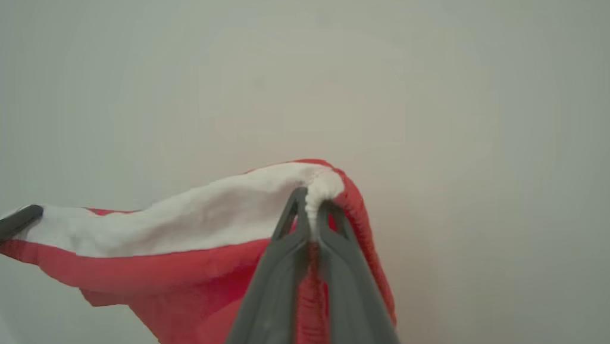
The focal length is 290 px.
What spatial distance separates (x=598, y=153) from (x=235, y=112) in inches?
12.86

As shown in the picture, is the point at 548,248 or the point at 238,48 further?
the point at 238,48

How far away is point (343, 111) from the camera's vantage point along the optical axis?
0.273 m

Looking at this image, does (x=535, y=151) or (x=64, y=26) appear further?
(x=64, y=26)

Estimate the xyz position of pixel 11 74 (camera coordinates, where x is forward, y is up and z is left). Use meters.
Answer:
(0.511, 0.166, 0.502)

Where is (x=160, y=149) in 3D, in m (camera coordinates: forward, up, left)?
(0.413, 0.030, 0.198)

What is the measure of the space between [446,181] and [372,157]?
6.8 centimetres

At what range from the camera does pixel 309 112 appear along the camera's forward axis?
289mm

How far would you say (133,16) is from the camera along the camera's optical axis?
15.34 inches

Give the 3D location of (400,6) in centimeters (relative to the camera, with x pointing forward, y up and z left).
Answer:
(23.4, 13.3, -7.7)

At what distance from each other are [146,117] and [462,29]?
0.393 m

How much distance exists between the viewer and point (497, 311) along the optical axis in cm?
23.8

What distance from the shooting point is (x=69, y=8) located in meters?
0.428

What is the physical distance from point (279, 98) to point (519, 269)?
26.9cm

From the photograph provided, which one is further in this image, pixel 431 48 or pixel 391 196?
pixel 391 196

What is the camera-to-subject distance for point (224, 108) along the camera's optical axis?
1.134 feet

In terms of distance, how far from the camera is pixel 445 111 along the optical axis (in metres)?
0.232

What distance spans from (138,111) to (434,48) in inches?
15.14

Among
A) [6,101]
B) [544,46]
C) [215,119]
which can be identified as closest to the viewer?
[544,46]

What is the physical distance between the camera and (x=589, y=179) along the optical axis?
19.3cm

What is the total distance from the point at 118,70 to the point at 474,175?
46.4cm

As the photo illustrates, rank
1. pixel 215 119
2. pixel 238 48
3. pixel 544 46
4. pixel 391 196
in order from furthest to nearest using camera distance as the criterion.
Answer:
1. pixel 215 119
2. pixel 238 48
3. pixel 391 196
4. pixel 544 46

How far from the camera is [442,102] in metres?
0.232
